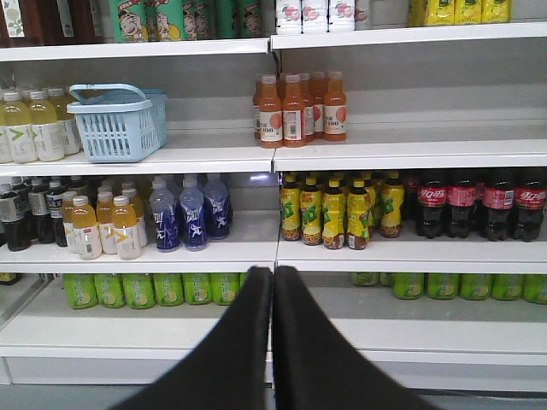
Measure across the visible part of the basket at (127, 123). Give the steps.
Physical size ≈ 20.7 cm
Opposite edges: (77, 123), (165, 123)
Size in pixels = 165 - 77 = 88 px
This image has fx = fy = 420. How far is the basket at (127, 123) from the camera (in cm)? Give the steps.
Depth = focal length × physical size / size in pixels = 420 × 20.7 / 88 = 98.8 cm
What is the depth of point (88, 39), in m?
1.078
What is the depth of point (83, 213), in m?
1.068
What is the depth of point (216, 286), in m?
1.391
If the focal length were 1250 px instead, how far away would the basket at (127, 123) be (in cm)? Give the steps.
Depth = focal length × physical size / size in pixels = 1250 × 20.7 / 88 = 294.0 cm
